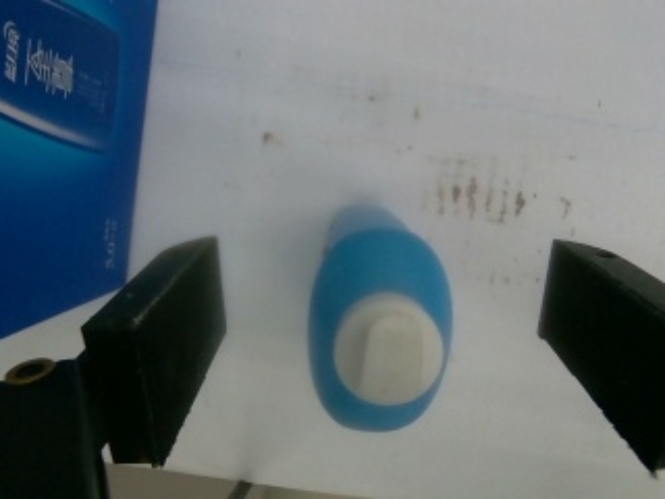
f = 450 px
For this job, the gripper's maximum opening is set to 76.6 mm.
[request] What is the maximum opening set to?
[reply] 76.6 mm
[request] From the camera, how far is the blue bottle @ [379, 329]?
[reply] 12 cm
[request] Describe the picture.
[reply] A blue bottle with a white cap stands on a marked white surface between two black gripper jaws, with a dark blue printed box at the left.
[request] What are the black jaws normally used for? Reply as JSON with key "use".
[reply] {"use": "gripping and holding objects"}
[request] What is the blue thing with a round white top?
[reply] A bottle with a white cap
